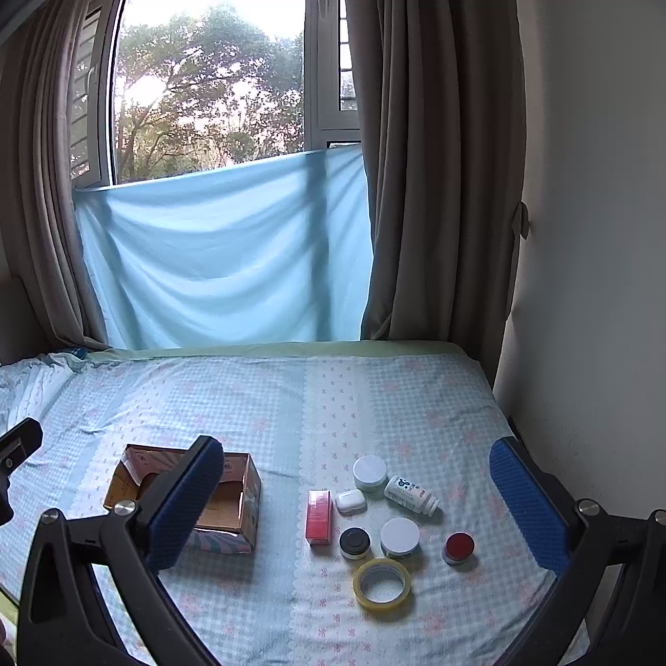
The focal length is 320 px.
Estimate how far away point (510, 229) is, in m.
0.804
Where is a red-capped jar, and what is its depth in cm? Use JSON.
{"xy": [458, 547], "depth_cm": 45.1}
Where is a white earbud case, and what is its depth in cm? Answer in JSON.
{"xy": [351, 501], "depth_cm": 57.0}
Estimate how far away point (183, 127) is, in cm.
82.6
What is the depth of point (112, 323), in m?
1.207
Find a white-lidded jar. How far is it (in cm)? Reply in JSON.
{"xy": [369, 472], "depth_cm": 60.2}
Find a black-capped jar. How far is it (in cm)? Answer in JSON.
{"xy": [354, 543], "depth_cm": 47.2}
